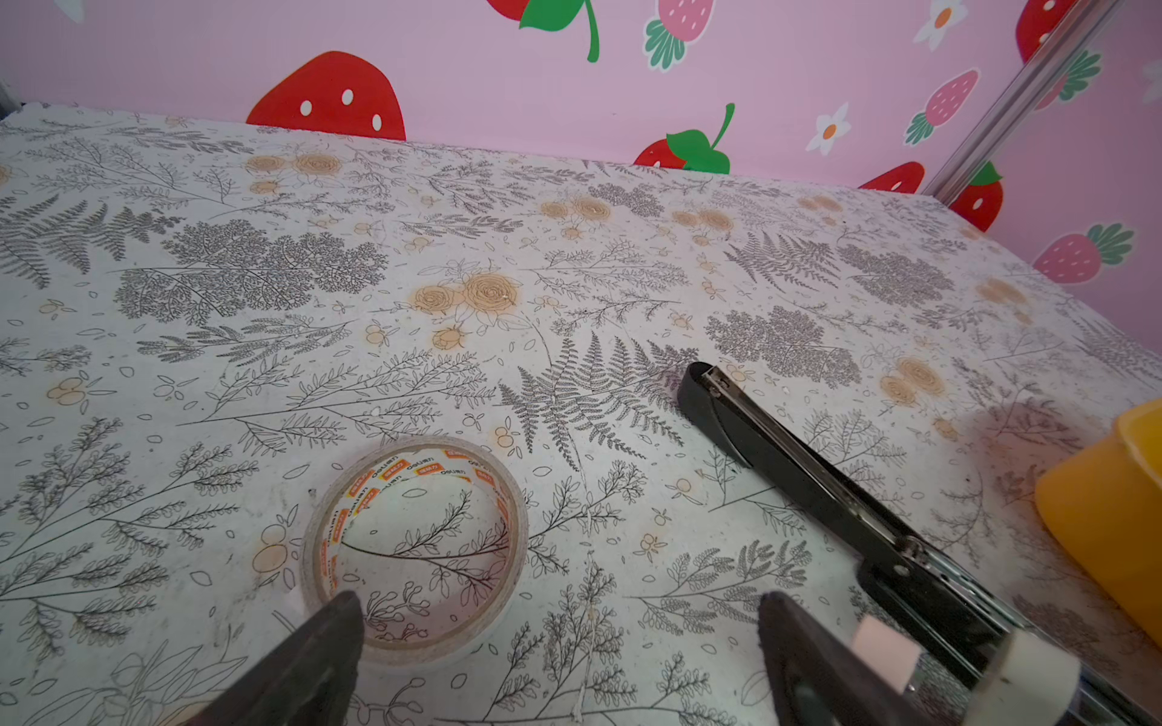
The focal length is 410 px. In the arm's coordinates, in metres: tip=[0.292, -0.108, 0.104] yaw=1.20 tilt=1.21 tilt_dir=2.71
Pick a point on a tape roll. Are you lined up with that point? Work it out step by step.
Tape roll: pixel (417, 533)
Where the gripper would land if it went straight down: (521, 687)
Error right in the image ≈ -0.053 m
Error up in the image ≈ 0.056 m
Image right, in the arm's axes = (cos(yaw), sin(yaw)) = (cos(1.20), sin(1.20)) = (0.362, 0.932)
Image up, in the arm's axes = (-sin(yaw), cos(yaw)) = (-0.932, 0.362)
Move = error right * image right + error up * image up = -0.053 * (0.362, 0.932) + 0.056 * (-0.932, 0.362) = (-0.071, -0.029) m
New position = tip + move = (0.292, -0.108) + (-0.071, -0.029) = (0.221, -0.137) m
Distance to move = sqrt((-0.071)^2 + (-0.029)^2) = 0.077 m
Lined up (within 0.02 m)? 0.077 >= 0.02, so no
